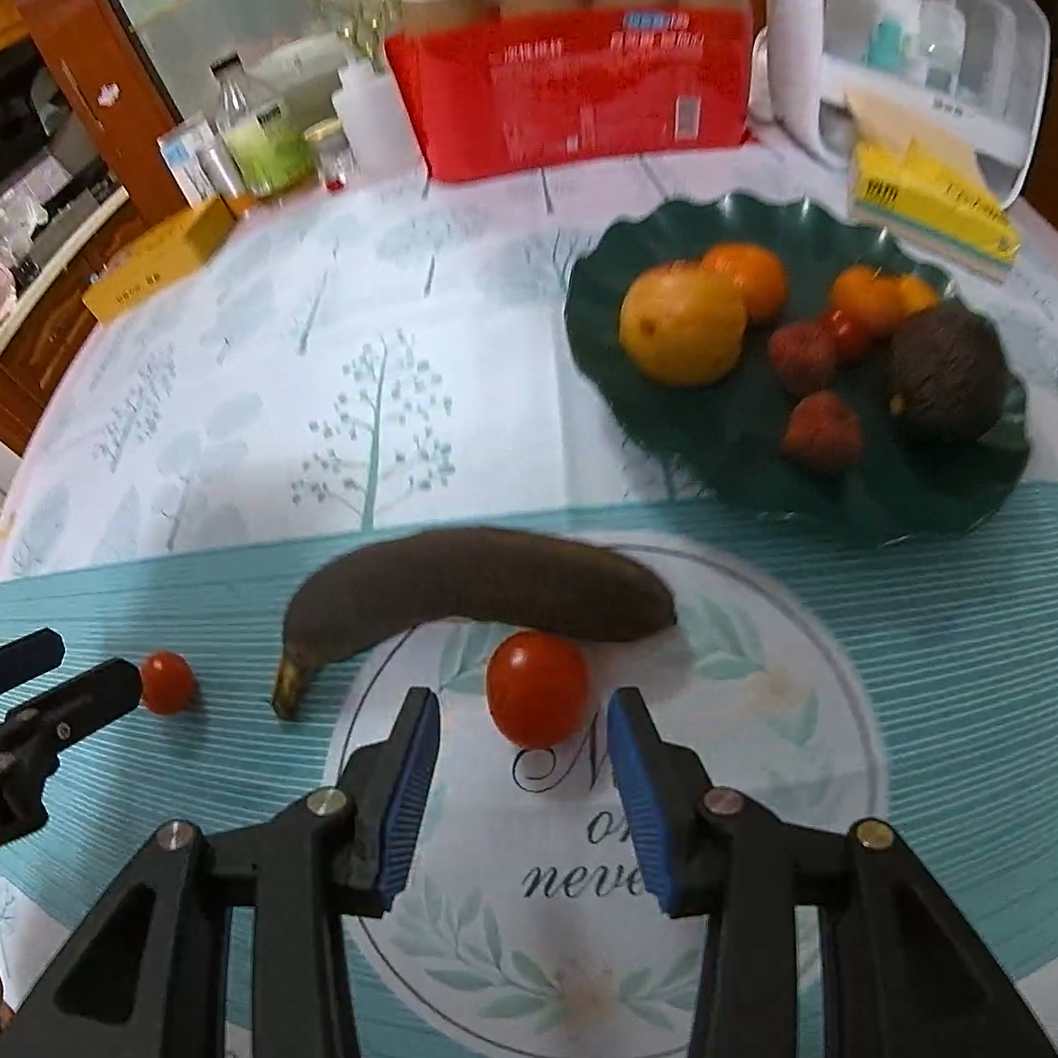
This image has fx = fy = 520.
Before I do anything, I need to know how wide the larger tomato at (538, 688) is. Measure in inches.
1.3 in.

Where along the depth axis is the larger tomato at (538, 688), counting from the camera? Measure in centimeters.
15.3 cm.

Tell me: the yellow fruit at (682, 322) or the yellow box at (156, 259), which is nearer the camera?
The yellow fruit.

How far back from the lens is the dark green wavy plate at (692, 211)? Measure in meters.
0.246 m.

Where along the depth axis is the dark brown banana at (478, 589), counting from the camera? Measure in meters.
0.167 m.

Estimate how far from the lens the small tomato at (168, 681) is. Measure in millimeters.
183 mm.

